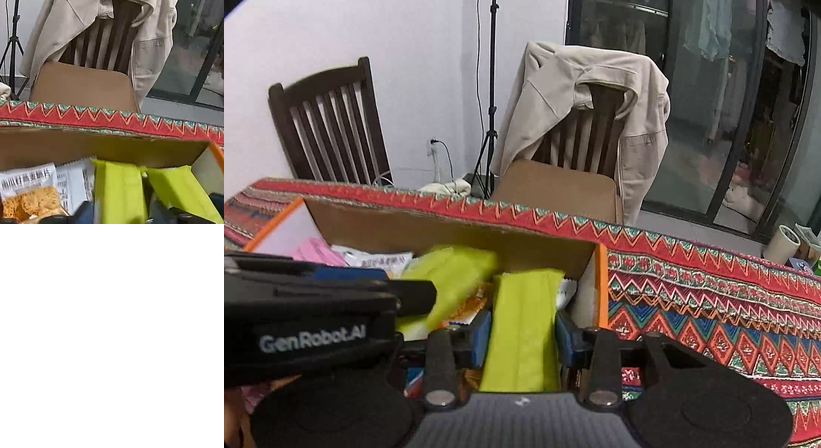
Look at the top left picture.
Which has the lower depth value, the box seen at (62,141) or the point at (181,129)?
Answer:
the box seen at (62,141)
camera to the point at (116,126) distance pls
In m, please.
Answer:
0.324 m
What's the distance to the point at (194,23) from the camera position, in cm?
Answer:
171.5 cm
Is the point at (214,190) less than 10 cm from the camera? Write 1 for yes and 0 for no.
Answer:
0
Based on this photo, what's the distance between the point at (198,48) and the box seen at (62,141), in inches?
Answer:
73.8 in
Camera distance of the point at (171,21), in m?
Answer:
0.864 m
